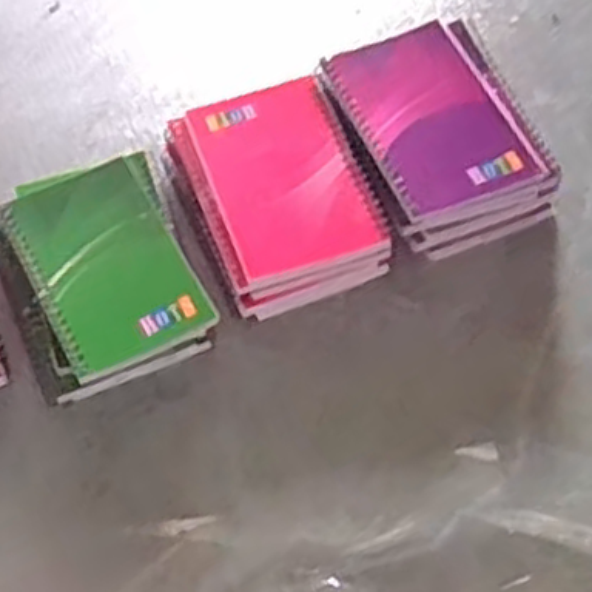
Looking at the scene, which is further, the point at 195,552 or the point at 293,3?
the point at 293,3

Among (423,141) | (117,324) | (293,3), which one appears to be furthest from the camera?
(293,3)

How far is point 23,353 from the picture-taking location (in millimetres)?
550

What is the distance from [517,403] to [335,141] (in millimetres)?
183

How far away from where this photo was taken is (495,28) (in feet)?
2.34

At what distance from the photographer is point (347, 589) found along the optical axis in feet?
1.58

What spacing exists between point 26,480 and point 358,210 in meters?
0.23

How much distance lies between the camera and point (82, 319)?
0.54 m

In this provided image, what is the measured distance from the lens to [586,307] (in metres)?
0.58

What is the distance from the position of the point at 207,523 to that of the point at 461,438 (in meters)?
0.14

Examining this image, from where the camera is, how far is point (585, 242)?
0.60 metres

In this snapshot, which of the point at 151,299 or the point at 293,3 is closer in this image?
the point at 151,299

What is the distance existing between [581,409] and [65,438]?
27.1 cm

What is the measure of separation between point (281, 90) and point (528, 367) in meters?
0.22

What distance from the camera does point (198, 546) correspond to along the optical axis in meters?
0.49

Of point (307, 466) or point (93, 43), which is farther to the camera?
point (93, 43)

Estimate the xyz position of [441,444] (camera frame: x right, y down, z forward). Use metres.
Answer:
(0.074, 0.076, 0.523)

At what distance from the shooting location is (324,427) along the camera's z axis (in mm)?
532

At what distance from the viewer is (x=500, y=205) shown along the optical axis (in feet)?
1.91

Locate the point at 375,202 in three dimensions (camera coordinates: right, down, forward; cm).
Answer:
(4.4, -5.2, 58.8)

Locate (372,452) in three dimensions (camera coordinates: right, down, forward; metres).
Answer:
(0.039, 0.080, 0.522)

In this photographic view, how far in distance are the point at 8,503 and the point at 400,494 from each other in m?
0.20

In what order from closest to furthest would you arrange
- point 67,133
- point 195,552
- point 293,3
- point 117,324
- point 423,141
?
point 195,552
point 117,324
point 423,141
point 67,133
point 293,3
